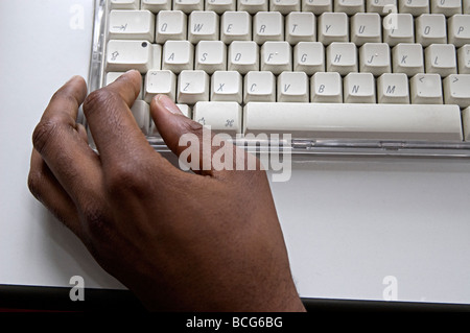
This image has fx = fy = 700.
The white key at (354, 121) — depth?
0.397 m
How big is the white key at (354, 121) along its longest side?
0.123 m
